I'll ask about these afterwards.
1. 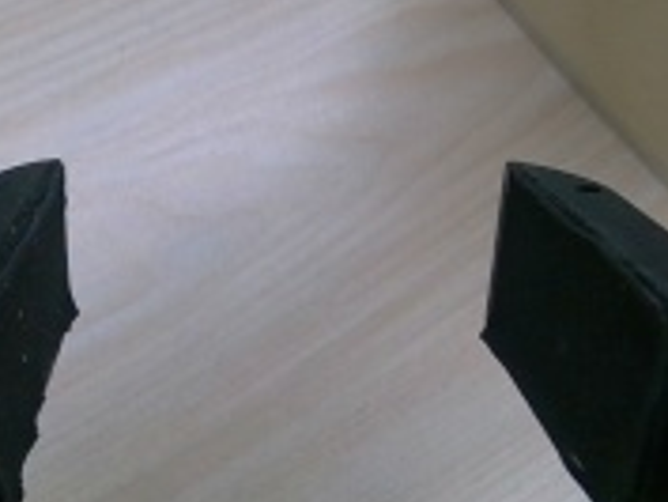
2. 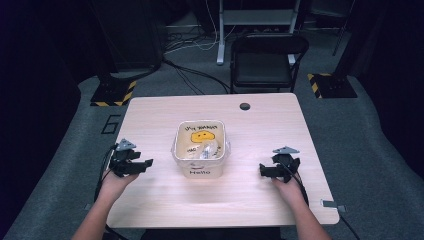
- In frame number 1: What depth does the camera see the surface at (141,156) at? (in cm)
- 19.9 cm
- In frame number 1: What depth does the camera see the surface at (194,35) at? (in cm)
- 21.4 cm
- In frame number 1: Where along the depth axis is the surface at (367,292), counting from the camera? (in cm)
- 19.4 cm
